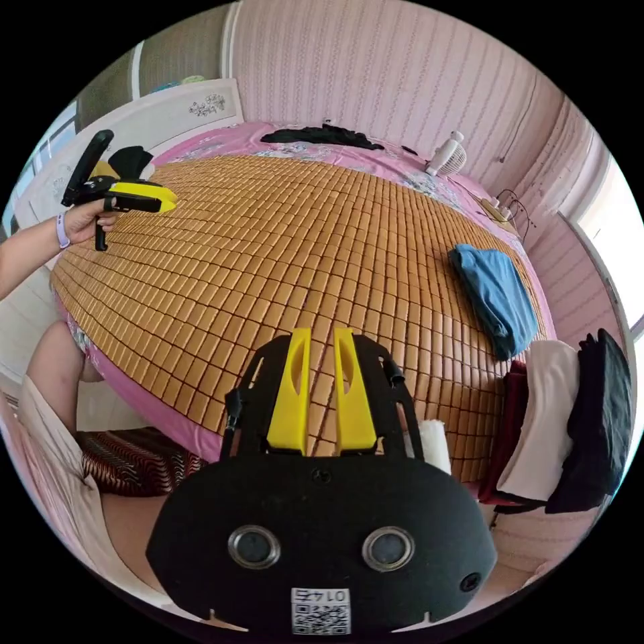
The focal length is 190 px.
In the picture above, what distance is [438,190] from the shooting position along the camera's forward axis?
0.618 meters

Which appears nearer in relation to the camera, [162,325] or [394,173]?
[162,325]

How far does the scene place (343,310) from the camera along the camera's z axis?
0.957 ft

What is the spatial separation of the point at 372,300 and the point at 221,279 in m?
0.262

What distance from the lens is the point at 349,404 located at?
71 millimetres

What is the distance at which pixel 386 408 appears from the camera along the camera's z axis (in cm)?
6.8

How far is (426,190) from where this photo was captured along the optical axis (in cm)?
58.5

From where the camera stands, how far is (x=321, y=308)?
0.289m

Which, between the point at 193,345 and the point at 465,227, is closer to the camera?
the point at 193,345

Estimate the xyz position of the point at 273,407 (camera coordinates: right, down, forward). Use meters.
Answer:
(-0.019, 0.032, 0.069)

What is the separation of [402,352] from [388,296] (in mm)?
102

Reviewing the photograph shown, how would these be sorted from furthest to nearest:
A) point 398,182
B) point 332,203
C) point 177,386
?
point 398,182
point 332,203
point 177,386

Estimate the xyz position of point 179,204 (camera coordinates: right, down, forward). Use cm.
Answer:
(-40.9, -35.3, 38.0)

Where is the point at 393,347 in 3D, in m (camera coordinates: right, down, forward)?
(0.110, 0.031, 0.275)

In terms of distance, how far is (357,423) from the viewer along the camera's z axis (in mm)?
64

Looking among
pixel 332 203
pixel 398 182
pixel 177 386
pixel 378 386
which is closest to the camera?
pixel 378 386

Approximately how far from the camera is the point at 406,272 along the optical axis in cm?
34.8

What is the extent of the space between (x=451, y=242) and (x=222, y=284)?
58.6 cm

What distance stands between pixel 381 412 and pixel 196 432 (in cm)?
25.9

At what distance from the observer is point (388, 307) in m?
0.305

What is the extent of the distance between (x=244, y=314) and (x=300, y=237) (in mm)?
197

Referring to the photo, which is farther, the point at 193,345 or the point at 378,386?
the point at 193,345

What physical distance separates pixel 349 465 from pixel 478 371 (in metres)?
0.370
